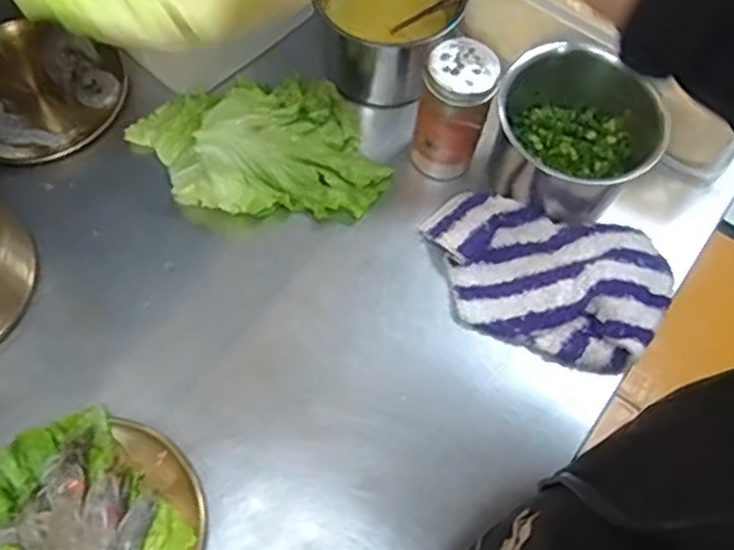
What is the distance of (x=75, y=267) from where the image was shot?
2.004ft

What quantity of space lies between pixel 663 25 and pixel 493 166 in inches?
13.02

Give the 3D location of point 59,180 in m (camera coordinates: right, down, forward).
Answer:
(-0.272, -0.084, 0.636)

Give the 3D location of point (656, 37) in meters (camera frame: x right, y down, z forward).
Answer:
(0.135, -0.111, 0.335)

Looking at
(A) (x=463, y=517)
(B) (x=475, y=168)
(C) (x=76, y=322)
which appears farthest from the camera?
(B) (x=475, y=168)

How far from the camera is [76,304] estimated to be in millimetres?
602

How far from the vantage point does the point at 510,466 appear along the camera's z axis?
54.1cm

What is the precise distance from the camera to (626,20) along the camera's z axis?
0.333 m

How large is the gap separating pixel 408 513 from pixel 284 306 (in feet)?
0.628

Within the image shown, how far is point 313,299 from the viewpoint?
1.980 ft

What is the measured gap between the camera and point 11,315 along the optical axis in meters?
0.591

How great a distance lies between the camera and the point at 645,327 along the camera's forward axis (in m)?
0.576

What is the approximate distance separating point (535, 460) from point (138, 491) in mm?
294

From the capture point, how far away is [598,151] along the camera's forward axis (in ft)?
2.062

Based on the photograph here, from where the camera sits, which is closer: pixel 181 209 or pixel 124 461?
pixel 124 461

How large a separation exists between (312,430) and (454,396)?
0.374ft

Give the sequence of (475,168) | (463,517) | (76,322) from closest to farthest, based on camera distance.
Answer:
(463,517) < (76,322) < (475,168)

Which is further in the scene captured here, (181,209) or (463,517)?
(181,209)

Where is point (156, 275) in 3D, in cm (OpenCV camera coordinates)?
(-17.8, 0.0, 60.9)

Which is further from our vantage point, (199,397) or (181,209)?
(181,209)

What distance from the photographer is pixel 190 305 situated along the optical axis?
0.599 m

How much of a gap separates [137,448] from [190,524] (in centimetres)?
7.1

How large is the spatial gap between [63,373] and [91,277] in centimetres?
8.4
